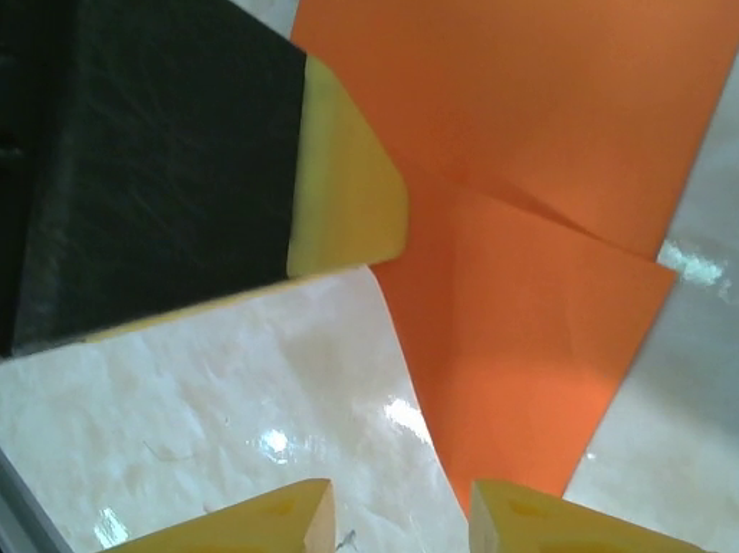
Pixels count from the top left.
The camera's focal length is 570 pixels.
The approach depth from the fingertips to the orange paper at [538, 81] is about 7.9 centimeters.
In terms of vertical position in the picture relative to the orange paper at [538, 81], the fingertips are further down.
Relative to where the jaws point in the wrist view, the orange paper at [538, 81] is 5.9 centimeters up.
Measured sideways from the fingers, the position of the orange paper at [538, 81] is 3.4 centimeters to the right.
